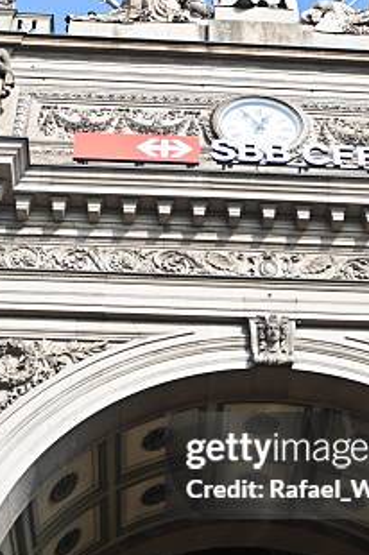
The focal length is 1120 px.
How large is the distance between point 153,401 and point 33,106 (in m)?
6.54

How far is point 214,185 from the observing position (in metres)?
18.4

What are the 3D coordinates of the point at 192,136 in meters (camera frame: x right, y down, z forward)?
(0.15, -2.51, 20.07)

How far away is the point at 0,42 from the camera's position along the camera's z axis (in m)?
21.5

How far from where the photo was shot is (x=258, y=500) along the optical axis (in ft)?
65.2

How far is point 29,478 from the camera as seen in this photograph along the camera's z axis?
16160mm

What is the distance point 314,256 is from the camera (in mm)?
18299

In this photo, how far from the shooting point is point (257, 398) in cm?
1777

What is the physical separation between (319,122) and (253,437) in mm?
6126

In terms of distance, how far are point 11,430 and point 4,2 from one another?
10.1 metres

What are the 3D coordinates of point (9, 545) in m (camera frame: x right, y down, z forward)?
(-2.59, 3.98, 16.87)

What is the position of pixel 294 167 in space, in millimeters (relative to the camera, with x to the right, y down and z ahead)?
(1920, -1921, 19524)

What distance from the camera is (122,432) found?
58.0ft

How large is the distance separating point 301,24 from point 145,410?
380 inches

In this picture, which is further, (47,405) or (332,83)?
(332,83)

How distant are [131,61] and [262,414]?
763 centimetres

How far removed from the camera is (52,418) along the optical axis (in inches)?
646

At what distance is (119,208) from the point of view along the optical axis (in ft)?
60.4

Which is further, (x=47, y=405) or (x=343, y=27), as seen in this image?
(x=343, y=27)

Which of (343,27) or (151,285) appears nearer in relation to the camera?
(151,285)

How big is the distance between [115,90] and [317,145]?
402cm
